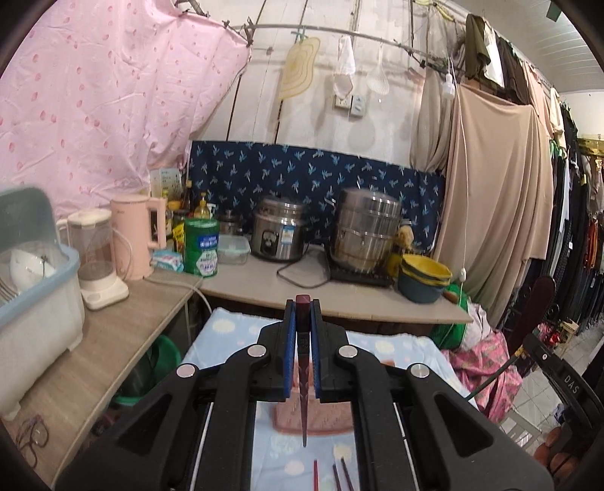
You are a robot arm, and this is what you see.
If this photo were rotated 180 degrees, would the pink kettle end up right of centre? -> Yes
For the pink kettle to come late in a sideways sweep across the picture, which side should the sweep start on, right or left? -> Right
